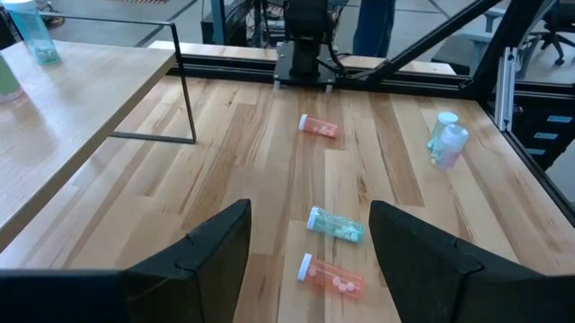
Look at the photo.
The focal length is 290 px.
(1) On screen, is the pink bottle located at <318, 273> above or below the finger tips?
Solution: In the 2D image, the pink bottle located at <318, 273> is below the finger tips.
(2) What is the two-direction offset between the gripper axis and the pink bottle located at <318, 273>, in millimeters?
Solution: The gripper should go 19 millimeters to the right and 155 millimeters down.
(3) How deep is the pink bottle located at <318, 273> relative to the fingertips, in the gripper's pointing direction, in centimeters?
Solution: Still 14.9 centimeters.
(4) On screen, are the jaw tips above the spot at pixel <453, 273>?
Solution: Yes.
